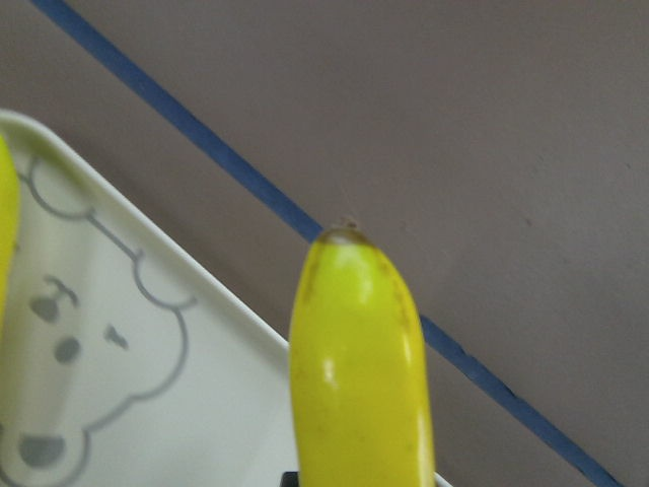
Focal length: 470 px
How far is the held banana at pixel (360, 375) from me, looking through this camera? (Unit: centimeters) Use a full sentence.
Measured from the camera, the held banana at pixel (360, 375) is 12.5 centimeters away.

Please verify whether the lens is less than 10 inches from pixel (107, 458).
yes

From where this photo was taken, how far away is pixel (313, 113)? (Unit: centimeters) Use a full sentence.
In camera coordinates, pixel (313, 113) has a depth of 23.0 centimeters.

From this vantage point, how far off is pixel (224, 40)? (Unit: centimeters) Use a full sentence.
In camera coordinates, pixel (224, 40) has a depth of 22.3 centimeters.

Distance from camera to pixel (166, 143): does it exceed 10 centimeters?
yes

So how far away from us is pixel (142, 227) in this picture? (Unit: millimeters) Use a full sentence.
Along the camera's viewing axis, pixel (142, 227) is 202 millimeters out.

